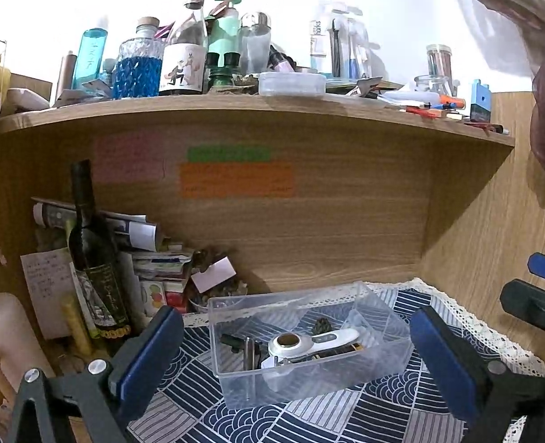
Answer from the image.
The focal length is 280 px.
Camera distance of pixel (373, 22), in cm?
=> It's 44.4 cm away.
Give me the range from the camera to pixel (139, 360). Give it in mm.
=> Pixel (139, 360) sits about 73 mm away.
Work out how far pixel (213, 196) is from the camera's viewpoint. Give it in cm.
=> Maybe 48.6 cm.
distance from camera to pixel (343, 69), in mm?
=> 415 mm, roughly.
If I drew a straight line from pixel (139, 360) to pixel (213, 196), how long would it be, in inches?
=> roughly 16.8 in
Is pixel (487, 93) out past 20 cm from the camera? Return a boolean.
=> true
